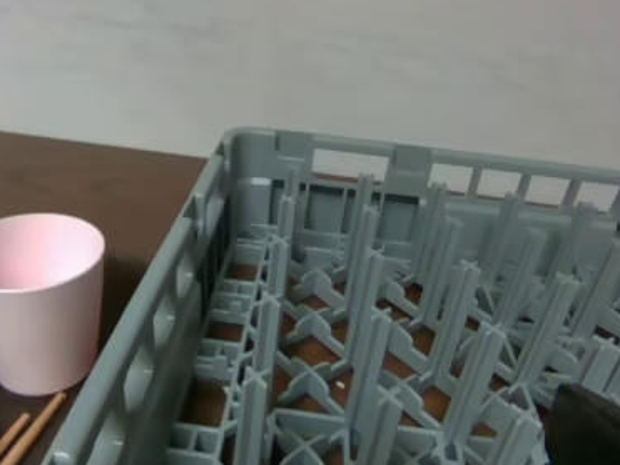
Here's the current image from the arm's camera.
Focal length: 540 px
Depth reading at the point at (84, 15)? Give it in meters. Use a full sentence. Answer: From the lens, the point at (84, 15) is about 0.561 m away.
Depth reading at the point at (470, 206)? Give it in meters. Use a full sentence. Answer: From the lens, the point at (470, 206) is about 0.456 m away.
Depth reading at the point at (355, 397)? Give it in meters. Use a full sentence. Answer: From the lens, the point at (355, 397) is about 0.294 m away.
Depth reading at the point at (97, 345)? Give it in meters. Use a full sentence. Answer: From the lens, the point at (97, 345) is about 0.336 m away.
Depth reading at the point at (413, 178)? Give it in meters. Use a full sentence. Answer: From the lens, the point at (413, 178) is about 0.450 m away.
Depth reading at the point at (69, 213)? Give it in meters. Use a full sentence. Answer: From the lens, the point at (69, 213) is about 0.484 m away.
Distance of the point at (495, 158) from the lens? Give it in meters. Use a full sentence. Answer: The estimated depth of the point at (495, 158) from the camera is 0.435 m.
